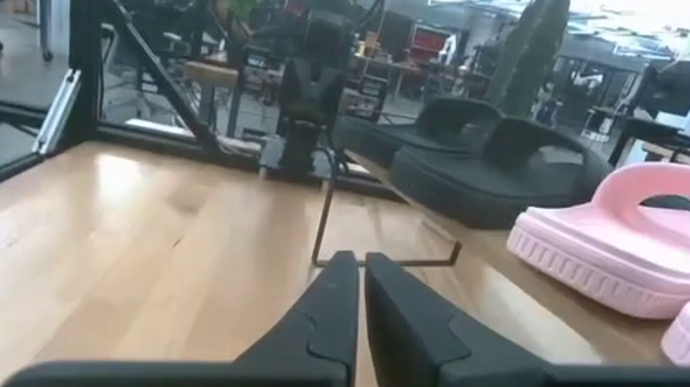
The 3D distance between the spot at column 568, row 85 and the spot at column 140, row 334 comes to 483.2 cm.
The z-distance from the camera to the spot at column 59, row 209 is 47.4 cm.
Along the camera's viewing axis, the spot at column 100, row 186 is 55.1 cm out.
From the lens, the spot at column 379, row 145 is about 33.5 cm away.
The straight-line distance between the spot at column 594, row 104 and the spot at column 100, row 186 is 461.9 cm.
